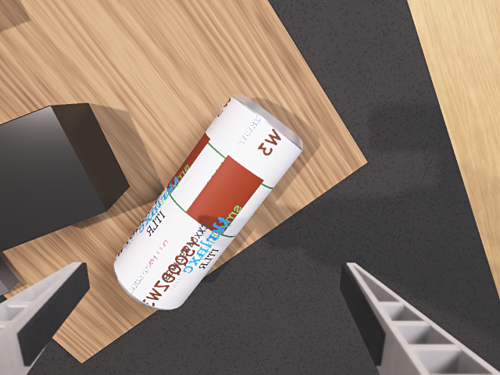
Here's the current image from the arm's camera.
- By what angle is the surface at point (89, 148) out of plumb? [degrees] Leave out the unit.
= 0
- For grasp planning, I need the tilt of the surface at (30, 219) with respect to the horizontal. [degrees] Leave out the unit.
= 0
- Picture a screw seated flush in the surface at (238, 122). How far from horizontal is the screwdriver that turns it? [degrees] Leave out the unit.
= 52
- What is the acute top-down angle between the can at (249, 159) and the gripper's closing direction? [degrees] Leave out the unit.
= 53
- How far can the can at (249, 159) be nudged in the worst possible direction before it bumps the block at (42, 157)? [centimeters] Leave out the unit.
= 2
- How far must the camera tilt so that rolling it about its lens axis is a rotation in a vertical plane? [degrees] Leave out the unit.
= 73
